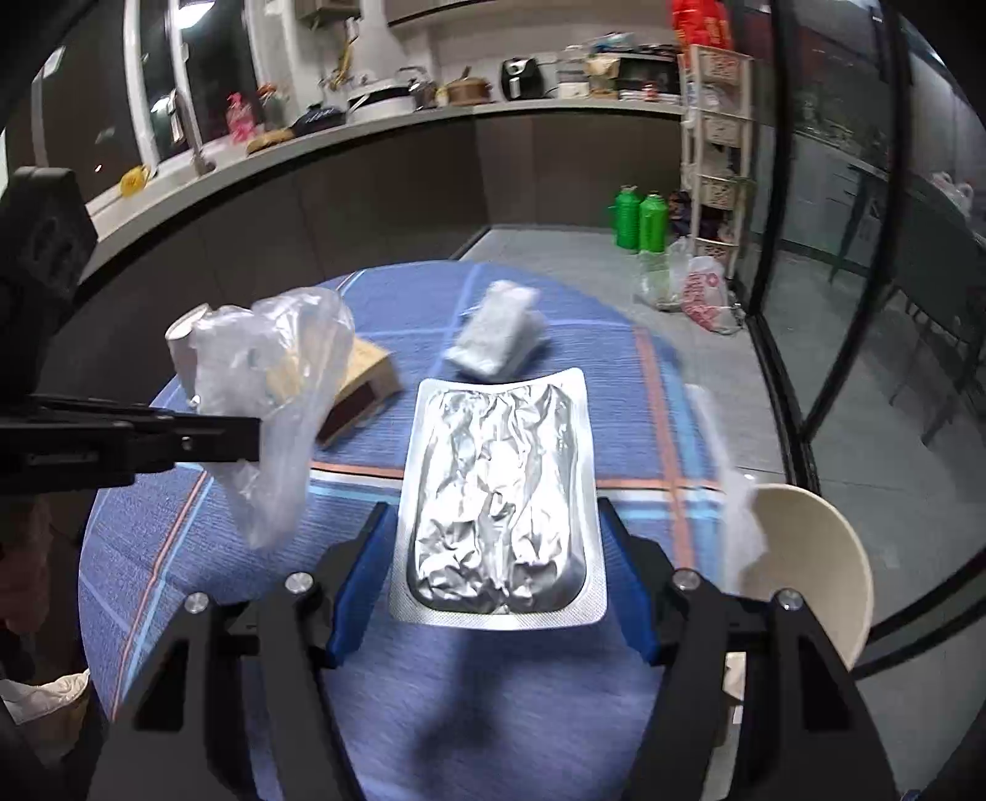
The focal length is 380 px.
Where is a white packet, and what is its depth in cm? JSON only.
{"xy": [500, 335], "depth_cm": 23.5}
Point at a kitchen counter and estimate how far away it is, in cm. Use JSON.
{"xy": [370, 129], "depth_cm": 99.4}
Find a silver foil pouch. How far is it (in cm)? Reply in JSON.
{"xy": [500, 500], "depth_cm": 12.6}
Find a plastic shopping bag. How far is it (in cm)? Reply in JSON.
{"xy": [703, 289], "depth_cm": 120.6}
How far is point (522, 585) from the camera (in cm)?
10.3
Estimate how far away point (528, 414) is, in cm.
14.6
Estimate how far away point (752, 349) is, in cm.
113.7
